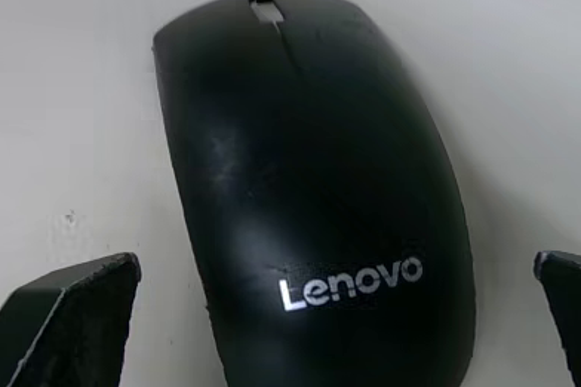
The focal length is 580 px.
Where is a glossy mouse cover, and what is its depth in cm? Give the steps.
Position in the image: (323, 212)
Endpoints: (194, 246), (455, 181)
Size in the image = √((455 − 194)² + (246 − 181)²) = 269 px
True size ≈ 5.5 cm
Distance from the camera = focal length × true size / size in the image = 580 × 5.5 / 269 = 11.9 cm
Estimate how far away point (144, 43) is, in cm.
15.5
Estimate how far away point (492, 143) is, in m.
0.14
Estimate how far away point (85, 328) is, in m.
0.08
